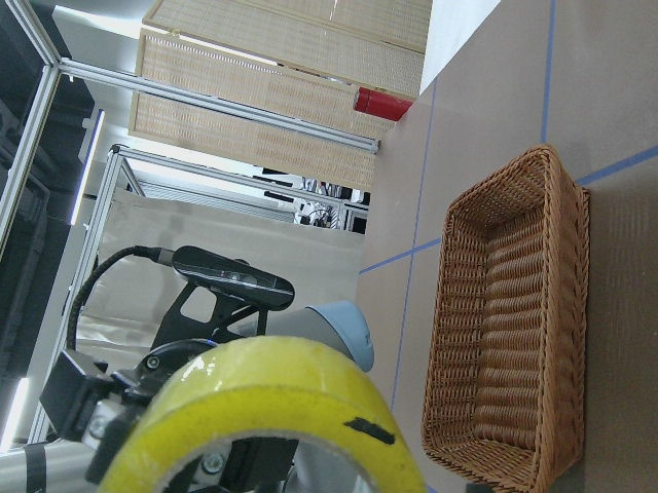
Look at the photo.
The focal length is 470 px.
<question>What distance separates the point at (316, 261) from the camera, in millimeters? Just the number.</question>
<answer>1920</answer>
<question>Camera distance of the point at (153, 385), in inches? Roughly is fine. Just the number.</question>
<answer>10</answer>
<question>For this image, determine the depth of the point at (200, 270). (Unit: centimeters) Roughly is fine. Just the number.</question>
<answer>32</answer>
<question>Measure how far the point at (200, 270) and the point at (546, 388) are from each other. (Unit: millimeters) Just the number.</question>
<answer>306</answer>
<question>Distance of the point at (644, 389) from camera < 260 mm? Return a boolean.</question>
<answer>false</answer>
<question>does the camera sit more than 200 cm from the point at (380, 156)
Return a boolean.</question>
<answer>false</answer>
